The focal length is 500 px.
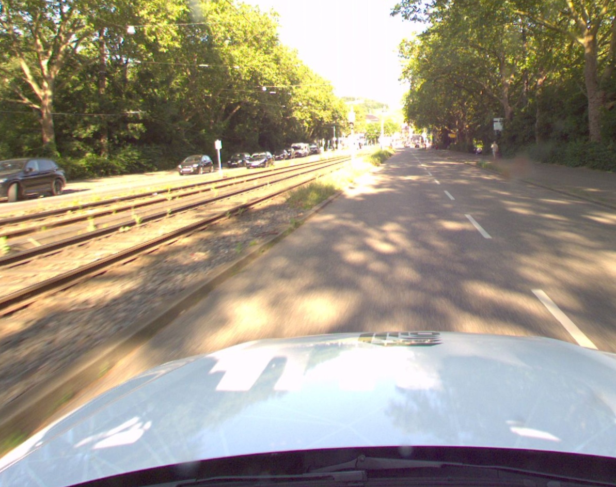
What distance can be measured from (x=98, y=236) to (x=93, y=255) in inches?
50.9

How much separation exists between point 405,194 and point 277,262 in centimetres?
972

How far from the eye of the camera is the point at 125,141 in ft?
146

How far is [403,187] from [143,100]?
30.0 meters

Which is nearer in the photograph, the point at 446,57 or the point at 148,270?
the point at 148,270

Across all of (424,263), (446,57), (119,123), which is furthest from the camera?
(446,57)

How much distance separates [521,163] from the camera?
32404 millimetres

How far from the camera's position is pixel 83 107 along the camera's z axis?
36.9 metres

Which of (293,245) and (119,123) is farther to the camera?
(119,123)

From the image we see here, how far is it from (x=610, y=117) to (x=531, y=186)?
6.01 m

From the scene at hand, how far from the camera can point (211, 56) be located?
151ft

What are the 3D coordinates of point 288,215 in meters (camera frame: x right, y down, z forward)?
(-0.36, -0.66, 11.55)

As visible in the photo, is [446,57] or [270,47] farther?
[270,47]

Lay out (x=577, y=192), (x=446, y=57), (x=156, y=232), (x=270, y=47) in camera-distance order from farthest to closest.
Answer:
1. (x=270, y=47)
2. (x=446, y=57)
3. (x=577, y=192)
4. (x=156, y=232)

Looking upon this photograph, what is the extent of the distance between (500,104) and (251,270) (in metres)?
50.5

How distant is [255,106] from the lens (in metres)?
67.0

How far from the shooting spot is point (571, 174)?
2057cm

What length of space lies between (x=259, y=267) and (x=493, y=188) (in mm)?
13297

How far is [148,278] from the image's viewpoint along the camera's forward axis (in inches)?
253

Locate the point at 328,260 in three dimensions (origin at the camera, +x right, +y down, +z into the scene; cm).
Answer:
(32, 21, 704)

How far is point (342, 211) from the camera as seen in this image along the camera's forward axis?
12161 mm

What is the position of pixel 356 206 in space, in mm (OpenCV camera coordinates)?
(1328, -973, 13323)

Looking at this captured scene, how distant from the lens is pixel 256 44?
52700 millimetres
